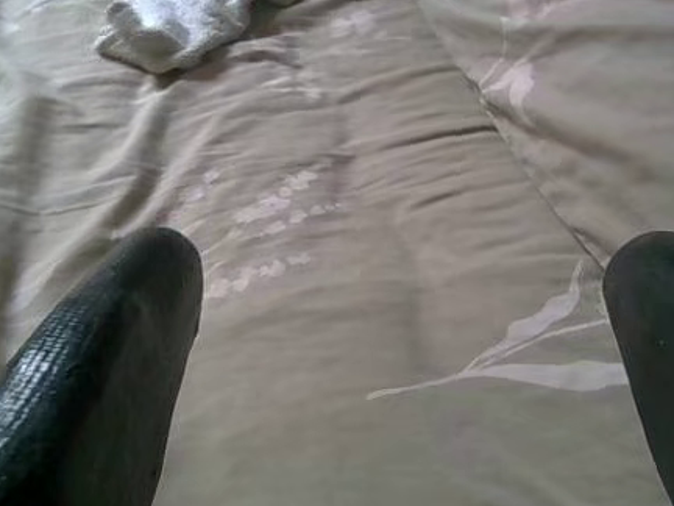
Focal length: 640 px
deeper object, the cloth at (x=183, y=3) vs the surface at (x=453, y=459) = cloth at (x=183, y=3)
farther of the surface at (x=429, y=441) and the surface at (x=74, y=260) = surface at (x=74, y=260)
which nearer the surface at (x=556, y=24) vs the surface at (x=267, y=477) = surface at (x=267, y=477)
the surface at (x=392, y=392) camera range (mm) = 325
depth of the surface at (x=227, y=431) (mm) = 317
